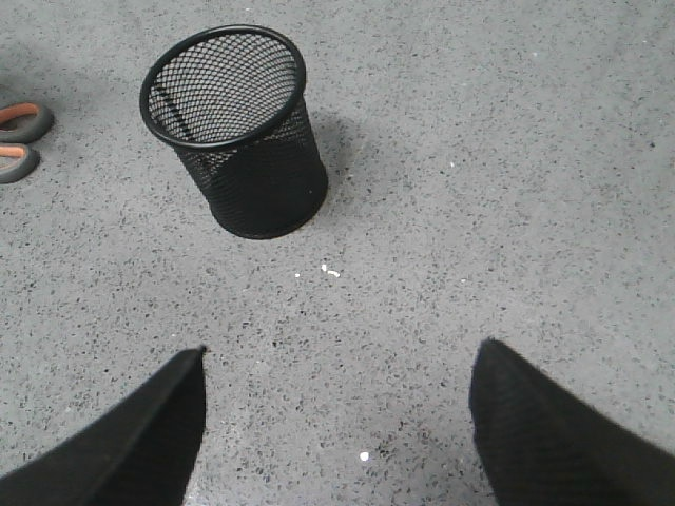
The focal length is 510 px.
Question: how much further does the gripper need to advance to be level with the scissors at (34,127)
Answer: Roughly 315 millimeters.

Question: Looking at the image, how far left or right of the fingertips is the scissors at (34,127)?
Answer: Just about 235 millimeters to the left.

